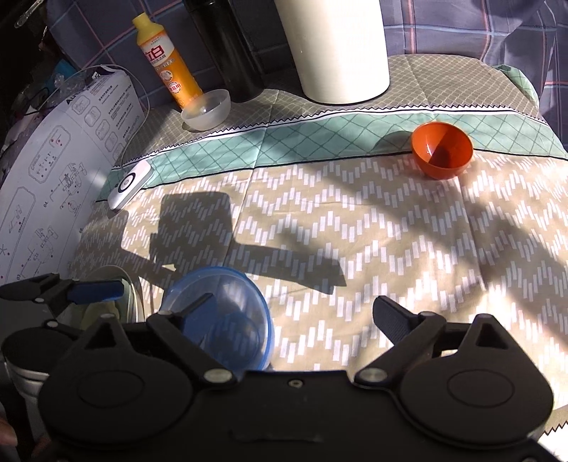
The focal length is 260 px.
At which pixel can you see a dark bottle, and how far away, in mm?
(230, 49), 350 mm

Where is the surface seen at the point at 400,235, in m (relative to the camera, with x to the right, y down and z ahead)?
(0.094, 0.001, 0.223)

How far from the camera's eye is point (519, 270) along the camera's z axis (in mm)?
165

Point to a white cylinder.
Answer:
(337,49)

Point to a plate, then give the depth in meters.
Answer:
(126, 302), 0.247 meters

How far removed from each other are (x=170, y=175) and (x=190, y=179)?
0.167 feet

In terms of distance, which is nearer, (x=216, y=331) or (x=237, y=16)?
(x=216, y=331)

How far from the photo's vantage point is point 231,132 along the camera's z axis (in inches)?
14.98

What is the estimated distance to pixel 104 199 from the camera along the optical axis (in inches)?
16.32

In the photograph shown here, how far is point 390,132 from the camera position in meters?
0.29

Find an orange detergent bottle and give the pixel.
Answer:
(167, 60)

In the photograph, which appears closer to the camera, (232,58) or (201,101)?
(232,58)

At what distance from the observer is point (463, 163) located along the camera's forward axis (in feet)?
0.72

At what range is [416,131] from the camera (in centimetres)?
23.5

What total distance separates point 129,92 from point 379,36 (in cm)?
55.1

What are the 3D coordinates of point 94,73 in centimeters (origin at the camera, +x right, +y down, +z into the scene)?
(-45.5, -36.5, 38.4)

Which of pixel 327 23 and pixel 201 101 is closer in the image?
pixel 327 23

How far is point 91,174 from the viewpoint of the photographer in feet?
1.34

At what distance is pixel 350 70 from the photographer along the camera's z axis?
308 mm

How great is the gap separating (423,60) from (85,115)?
0.66 m

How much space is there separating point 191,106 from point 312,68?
230 mm

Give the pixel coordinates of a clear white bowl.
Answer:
[207, 108]

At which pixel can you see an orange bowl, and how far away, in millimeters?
(441, 149), 249 millimeters
